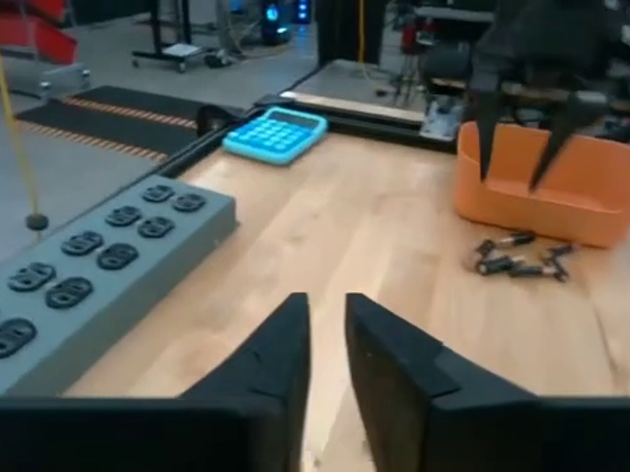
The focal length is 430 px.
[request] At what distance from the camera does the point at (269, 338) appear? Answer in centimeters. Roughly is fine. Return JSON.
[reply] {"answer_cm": 8}
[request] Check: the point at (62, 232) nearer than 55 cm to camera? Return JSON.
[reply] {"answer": true}
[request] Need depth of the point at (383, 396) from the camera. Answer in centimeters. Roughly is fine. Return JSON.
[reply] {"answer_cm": 8}
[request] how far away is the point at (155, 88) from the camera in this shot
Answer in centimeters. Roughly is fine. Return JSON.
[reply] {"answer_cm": 370}
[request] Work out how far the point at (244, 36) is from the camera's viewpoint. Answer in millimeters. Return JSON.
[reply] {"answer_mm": 5310}
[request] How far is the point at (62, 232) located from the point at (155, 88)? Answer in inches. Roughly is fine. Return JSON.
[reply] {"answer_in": 149}
